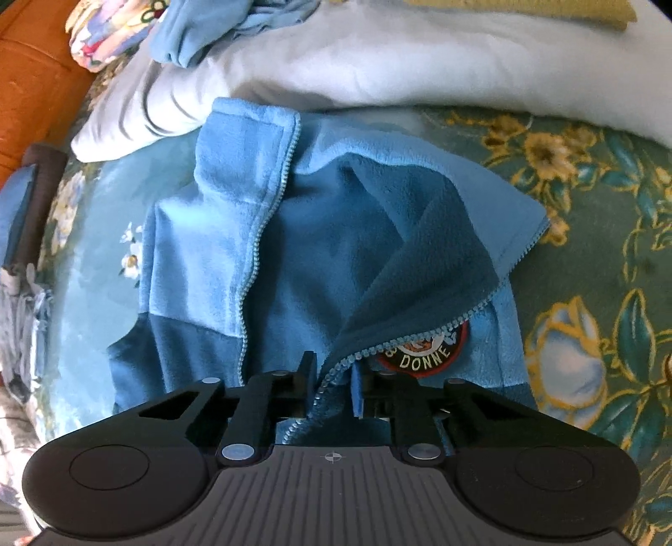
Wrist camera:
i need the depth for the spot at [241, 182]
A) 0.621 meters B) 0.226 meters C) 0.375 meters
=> B
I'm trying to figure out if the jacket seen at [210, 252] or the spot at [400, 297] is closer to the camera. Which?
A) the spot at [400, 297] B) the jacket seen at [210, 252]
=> A
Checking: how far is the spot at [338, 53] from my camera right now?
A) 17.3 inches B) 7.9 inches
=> B
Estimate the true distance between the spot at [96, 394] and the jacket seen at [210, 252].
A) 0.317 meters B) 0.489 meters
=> A
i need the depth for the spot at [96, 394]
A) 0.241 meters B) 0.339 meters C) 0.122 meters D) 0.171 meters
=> B
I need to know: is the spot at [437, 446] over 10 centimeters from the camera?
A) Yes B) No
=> B
